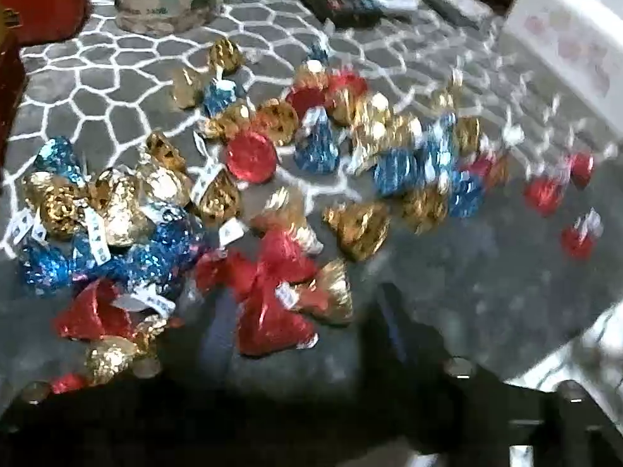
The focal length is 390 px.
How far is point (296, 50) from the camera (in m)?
0.247
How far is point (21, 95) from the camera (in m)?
0.176
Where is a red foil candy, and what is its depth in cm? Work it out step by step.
Location: (251, 161)
Edges: (225, 148), (277, 164)
Size in the image = sqrt((277 - 225)^2 + (164 - 148)^2) = 54 px
Actual size: about 2.3 cm
Distance = focal length * actual size / size in the image = 390 * 2.3 / 54 = 16.6 cm
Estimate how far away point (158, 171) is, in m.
0.139
